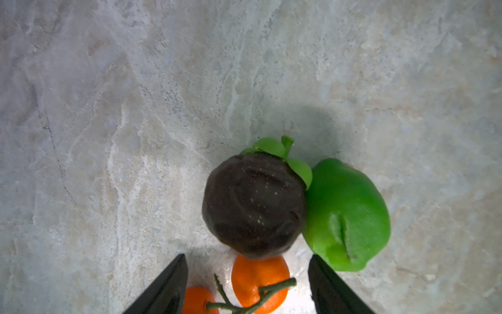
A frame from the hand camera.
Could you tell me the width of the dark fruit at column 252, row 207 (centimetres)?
roughly 5.6 cm
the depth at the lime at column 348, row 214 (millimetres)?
roughly 95 mm
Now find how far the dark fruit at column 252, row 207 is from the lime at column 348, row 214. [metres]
roughly 0.054 m
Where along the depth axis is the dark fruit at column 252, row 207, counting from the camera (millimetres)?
roughly 84 mm
